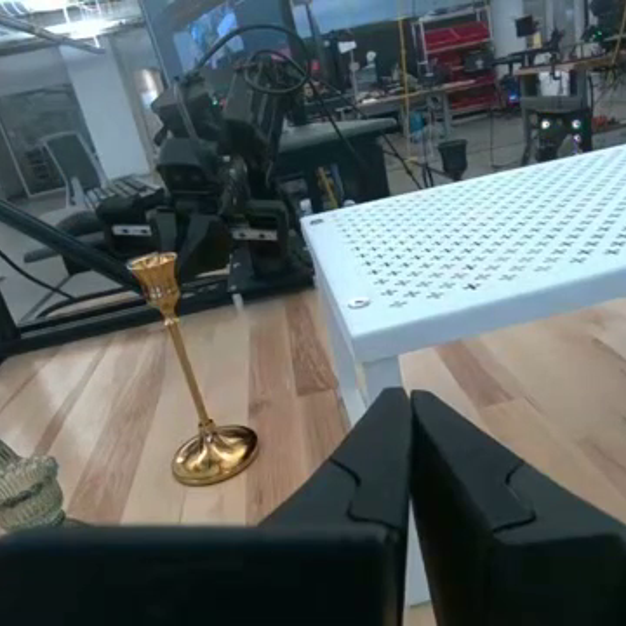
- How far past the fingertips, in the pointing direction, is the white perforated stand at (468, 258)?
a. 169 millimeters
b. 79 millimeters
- a
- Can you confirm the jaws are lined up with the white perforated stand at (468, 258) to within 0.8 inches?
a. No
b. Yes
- a
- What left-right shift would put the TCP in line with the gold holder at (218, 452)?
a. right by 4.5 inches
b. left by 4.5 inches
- b
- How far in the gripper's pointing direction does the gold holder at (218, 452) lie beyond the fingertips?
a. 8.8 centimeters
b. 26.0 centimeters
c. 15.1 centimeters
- b
